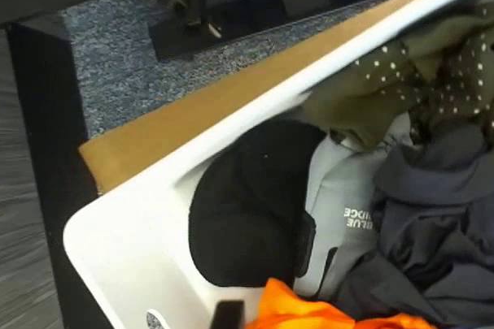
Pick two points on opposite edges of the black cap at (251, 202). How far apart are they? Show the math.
Physical span ≈ 10.1 cm
Endpoints: (193, 196), (304, 208)
Span in pixels = sqrt((304 - 193)^2 + (208 - 196)^2) = 112 px
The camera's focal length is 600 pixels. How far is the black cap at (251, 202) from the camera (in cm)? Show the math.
Depth = focal length * physical span / span in pixels = 600 * 10.1 / 112 = 54.1 cm
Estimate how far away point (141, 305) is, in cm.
49.7
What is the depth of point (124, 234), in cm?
52.3
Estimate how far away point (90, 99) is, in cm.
130.5
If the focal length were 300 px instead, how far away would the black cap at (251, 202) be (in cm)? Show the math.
Depth = focal length * physical span / span in pixels = 300 * 10.1 / 112 = 27.1 cm
